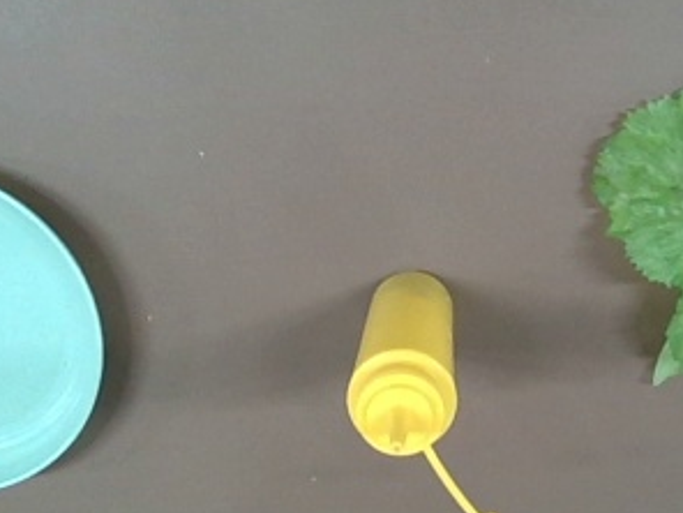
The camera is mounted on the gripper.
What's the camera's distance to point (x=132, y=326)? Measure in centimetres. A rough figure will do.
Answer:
I'd say 54 cm.
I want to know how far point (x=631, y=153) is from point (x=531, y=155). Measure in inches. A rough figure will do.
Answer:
Looks like 2 in.
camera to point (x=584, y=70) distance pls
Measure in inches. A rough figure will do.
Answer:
Depth: 18 in.
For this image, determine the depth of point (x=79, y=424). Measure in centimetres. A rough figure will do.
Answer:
Roughly 53 cm.
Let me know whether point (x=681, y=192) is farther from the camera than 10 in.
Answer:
yes
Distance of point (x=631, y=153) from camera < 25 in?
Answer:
yes
